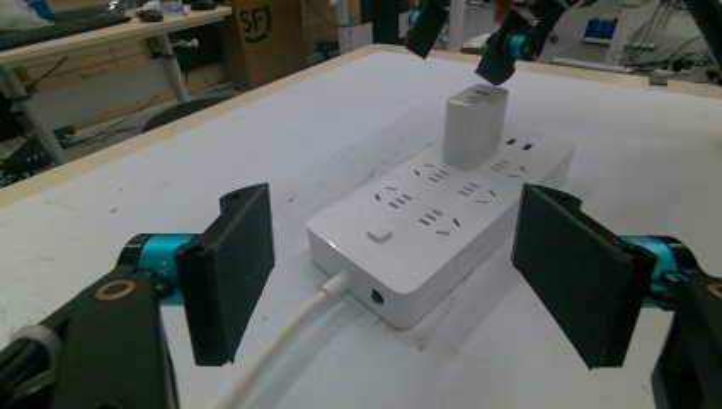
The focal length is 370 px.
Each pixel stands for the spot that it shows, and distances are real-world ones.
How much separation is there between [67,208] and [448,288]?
12.68 inches

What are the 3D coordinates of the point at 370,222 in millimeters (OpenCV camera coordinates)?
(6, 11, 231)

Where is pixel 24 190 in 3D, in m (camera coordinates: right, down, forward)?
(-0.329, -0.014, 0.359)

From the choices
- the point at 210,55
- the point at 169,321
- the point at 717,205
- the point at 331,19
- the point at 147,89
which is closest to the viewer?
the point at 169,321

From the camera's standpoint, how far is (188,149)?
0.39m

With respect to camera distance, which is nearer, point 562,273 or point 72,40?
point 562,273

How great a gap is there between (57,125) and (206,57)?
1.19m

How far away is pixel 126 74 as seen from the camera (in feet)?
5.32

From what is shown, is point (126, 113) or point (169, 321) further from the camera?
point (126, 113)

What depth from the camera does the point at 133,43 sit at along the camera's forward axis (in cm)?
203.2

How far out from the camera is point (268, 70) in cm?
256.2

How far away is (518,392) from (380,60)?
1.834 feet

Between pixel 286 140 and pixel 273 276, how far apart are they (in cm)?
19.7

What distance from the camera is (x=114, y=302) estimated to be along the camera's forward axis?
63 mm

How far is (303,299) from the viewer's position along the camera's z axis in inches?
8.80

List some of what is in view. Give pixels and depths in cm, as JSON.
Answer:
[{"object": "cardboard box", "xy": [268, 40], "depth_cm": 247.4}]

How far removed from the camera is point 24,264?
26.0 cm

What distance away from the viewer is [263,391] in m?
0.18
